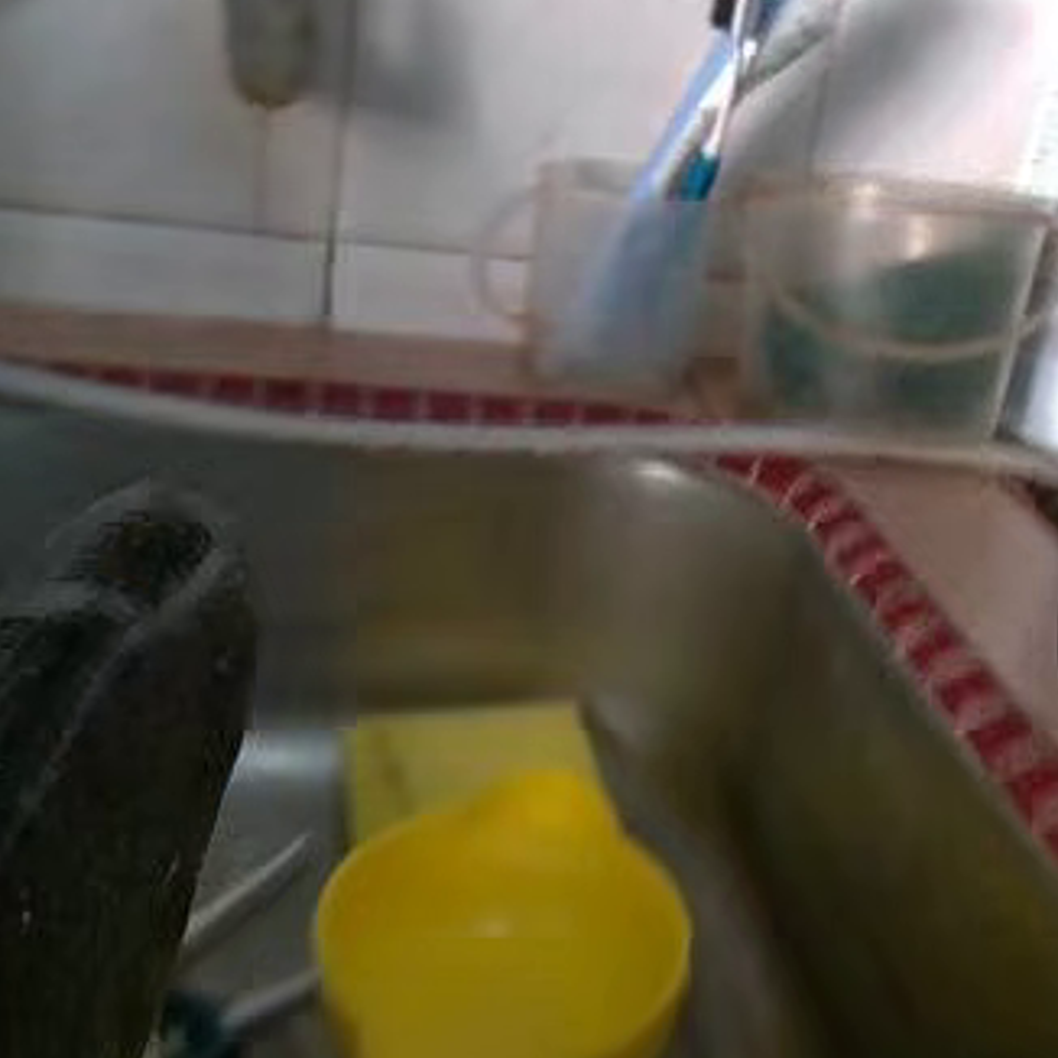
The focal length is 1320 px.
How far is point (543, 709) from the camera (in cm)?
51.3
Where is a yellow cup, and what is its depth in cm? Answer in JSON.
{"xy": [504, 988], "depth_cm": 36.4}
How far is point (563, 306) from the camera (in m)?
0.487
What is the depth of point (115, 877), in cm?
7.5
